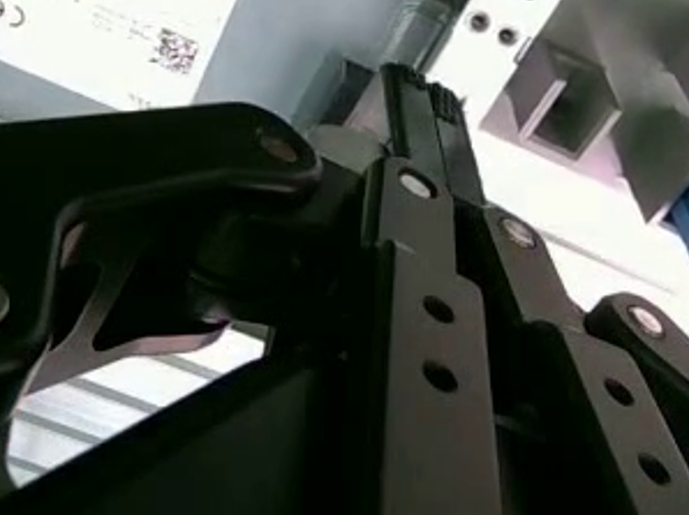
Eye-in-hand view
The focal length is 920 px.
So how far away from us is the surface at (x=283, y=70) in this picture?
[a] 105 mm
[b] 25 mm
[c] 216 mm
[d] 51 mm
c
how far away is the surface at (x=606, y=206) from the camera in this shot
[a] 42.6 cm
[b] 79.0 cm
a
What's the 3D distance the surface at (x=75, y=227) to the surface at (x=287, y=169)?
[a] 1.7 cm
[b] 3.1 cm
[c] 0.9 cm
b
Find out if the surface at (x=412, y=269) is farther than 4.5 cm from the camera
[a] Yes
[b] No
a
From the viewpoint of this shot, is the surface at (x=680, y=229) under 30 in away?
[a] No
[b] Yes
b
